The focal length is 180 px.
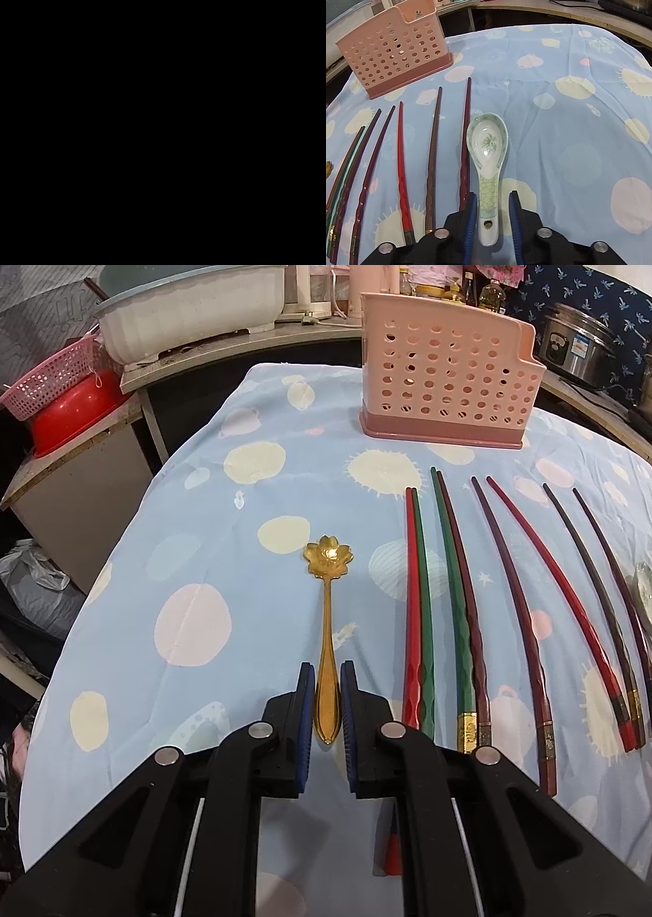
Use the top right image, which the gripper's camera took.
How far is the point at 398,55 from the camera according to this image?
27.1 cm

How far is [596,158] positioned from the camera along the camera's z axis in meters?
0.141

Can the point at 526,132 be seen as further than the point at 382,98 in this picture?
No

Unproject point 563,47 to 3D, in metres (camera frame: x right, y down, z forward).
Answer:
(0.126, -0.150, 0.281)

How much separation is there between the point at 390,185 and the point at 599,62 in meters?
0.321

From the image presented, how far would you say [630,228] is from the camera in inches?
3.69

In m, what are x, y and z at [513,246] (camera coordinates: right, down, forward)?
(0.016, 0.078, 0.111)

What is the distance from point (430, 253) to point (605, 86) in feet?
0.802

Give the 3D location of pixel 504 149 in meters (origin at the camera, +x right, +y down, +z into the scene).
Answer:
(0.013, 0.014, 0.160)

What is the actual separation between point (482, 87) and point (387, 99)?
0.173m

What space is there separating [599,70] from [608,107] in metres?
0.084

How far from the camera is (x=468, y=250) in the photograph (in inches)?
2.65

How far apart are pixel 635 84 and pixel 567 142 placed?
0.152m

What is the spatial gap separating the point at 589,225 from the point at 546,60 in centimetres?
23.7

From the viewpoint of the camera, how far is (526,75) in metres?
0.241

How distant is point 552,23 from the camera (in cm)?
54.9

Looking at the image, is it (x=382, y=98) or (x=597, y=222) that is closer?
(x=597, y=222)

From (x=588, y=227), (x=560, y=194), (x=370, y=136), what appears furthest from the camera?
(x=370, y=136)

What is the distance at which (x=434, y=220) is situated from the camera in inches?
5.25

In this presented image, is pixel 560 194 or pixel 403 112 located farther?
pixel 403 112

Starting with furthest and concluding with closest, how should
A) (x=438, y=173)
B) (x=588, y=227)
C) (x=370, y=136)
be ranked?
1. (x=370, y=136)
2. (x=438, y=173)
3. (x=588, y=227)

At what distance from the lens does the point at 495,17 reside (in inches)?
32.23

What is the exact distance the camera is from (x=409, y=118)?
0.231 metres
